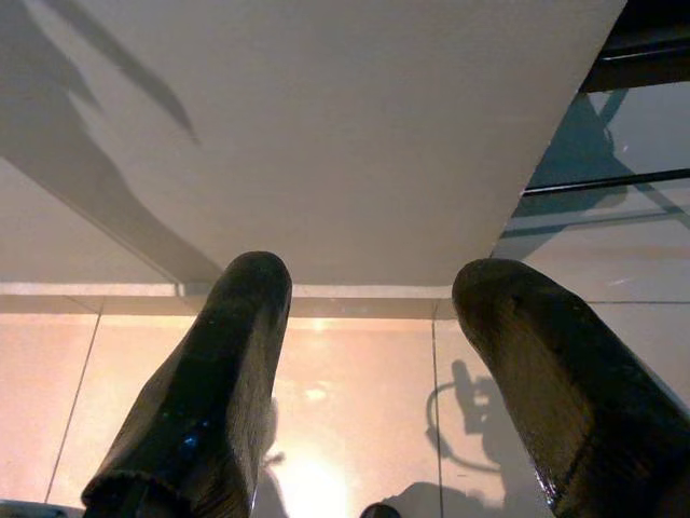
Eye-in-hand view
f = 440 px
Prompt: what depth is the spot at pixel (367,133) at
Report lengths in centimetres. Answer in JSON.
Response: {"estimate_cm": 31.6}

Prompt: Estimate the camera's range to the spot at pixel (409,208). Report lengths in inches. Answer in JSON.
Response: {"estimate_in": 16.0}

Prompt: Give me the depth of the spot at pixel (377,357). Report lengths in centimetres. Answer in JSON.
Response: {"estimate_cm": 67.7}

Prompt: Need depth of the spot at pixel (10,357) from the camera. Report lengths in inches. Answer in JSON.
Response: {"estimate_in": 28.9}

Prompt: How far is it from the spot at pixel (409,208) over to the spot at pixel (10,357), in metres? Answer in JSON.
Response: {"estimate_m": 0.747}

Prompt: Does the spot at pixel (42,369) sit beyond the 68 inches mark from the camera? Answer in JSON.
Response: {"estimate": false}

